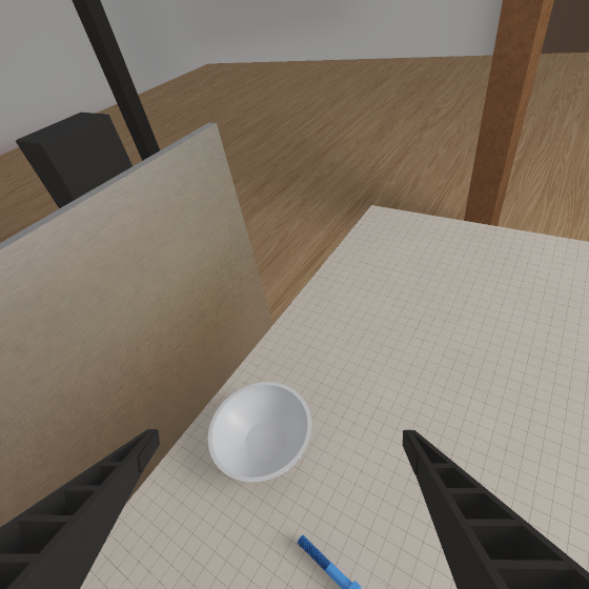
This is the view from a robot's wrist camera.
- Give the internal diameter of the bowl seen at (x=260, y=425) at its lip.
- Approx. 9.0 cm.
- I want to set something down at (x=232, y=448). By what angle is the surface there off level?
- Approx. 41 degrees.
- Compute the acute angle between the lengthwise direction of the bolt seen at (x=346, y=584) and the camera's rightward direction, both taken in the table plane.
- Approx. 42 degrees.
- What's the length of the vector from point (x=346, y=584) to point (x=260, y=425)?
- Approx. 15.1 cm.
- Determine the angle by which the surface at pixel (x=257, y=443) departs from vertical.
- Approx. 90 degrees.
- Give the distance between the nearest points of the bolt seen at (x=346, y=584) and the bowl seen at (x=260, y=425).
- Approx. 4.6 cm.
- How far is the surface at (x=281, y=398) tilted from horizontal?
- Approx. 51 degrees.
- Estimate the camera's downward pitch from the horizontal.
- Approx. 42 degrees.
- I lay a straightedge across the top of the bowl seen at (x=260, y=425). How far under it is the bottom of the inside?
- Approx. 2.7 cm.
